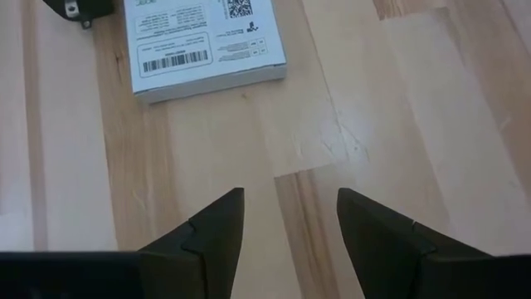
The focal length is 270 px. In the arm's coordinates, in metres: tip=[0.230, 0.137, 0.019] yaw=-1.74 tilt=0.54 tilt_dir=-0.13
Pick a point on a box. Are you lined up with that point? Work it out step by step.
Box: at (205, 44)
Spot straight below the gripper: (287, 198)
Error right in the image ≈ -0.045 m
Error up in the image ≈ 0.085 m
Image right, in the arm's axes = (cos(yaw), sin(yaw)) = (cos(-1.74), sin(-1.74)) = (-0.168, -0.986)
Image up, in the arm's axes = (-sin(yaw), cos(yaw)) = (0.986, -0.168)
Move = error right * image right + error up * image up = -0.045 * (-0.168, -0.986) + 0.085 * (0.986, -0.168) = (0.091, 0.030) m
New position = tip + move = (0.230, 0.137) + (0.091, 0.030) = (0.321, 0.167) m
Length of the move = sqrt(0.091^2 + 0.030^2) = 0.096 m
Lined up (within 0.02 m)? 0.096 >= 0.02, so no
